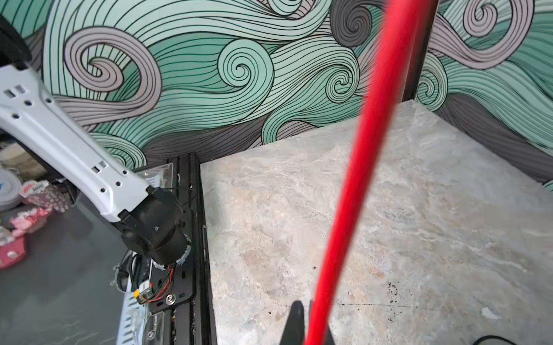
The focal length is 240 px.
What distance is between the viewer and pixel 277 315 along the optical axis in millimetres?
379

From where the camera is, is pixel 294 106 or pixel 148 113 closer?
pixel 148 113

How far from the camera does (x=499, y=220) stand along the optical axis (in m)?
0.412

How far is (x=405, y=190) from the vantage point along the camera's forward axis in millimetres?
502

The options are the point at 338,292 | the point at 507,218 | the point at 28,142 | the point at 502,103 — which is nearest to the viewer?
the point at 28,142

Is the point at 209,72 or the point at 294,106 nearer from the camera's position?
the point at 209,72

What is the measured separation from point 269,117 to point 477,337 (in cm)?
64.5

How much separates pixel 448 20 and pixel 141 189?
81.3 centimetres

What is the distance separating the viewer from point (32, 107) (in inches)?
12.05

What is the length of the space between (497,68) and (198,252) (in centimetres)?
77.8

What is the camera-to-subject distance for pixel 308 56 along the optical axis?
648mm

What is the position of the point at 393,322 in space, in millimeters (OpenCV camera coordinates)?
(180, 215, 336)

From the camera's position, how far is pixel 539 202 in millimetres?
420

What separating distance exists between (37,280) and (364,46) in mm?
903

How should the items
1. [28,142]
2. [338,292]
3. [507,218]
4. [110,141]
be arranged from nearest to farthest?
[28,142]
[338,292]
[507,218]
[110,141]

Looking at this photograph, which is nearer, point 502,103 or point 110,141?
point 502,103

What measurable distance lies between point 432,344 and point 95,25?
2.585ft

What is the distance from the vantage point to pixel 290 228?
48.9cm

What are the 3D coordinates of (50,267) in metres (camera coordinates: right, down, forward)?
(-0.442, 0.177, 0.526)

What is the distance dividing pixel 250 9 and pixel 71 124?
0.418 m

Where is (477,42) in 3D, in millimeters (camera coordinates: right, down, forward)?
(503, -305, 538)

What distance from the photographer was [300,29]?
23.82 inches

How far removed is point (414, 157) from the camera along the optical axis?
0.569 meters
